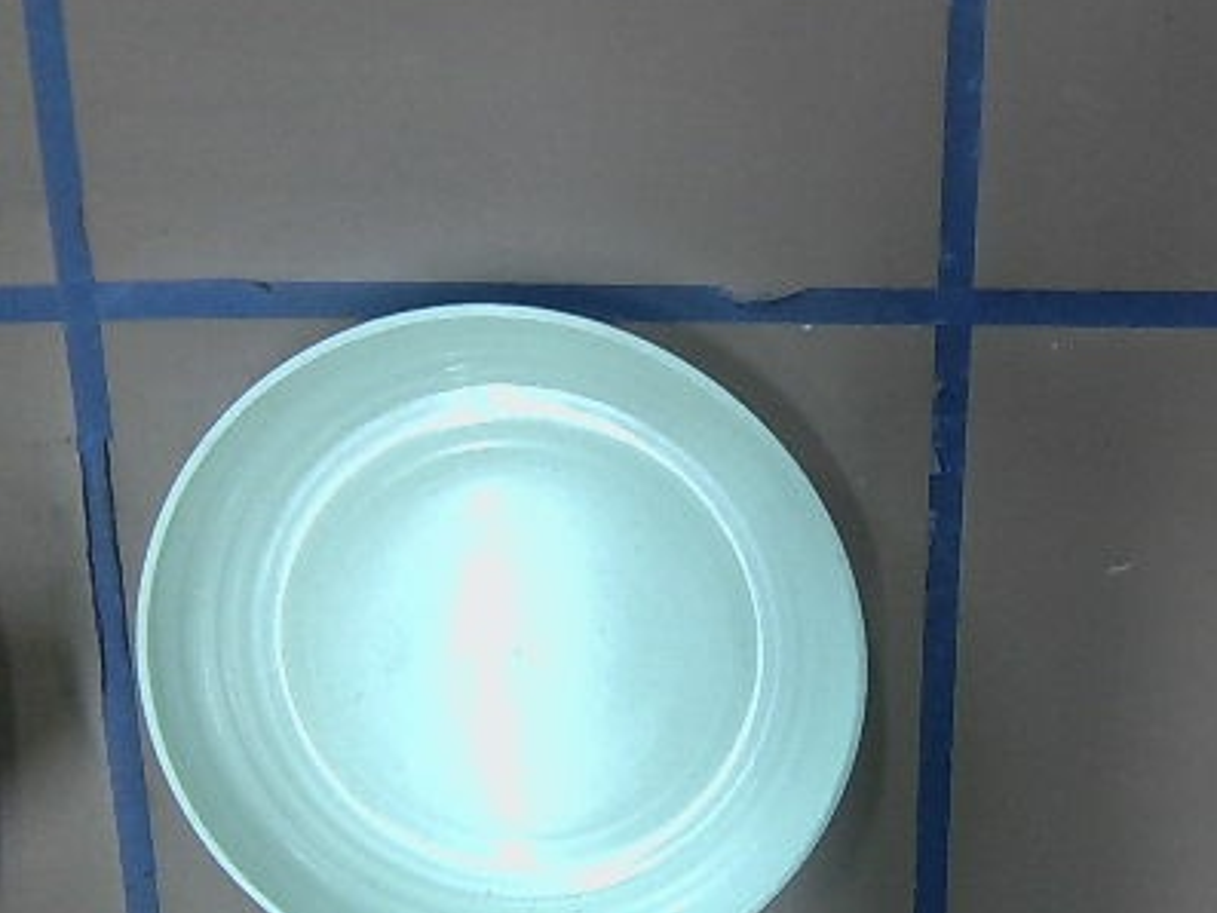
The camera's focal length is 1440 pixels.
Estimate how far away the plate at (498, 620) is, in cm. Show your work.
True size ≈ 19.9 cm
Edge pixels: (145, 570), (859, 730)
Size in the image = √((859 − 145)² + (730 − 570)²) = 732 px
Distance = focal length × true size / size in the image = 1440 × 19.9 / 732 = 39.1 cm
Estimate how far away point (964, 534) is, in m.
0.41
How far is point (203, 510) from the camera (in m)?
0.39
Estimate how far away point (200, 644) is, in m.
0.40
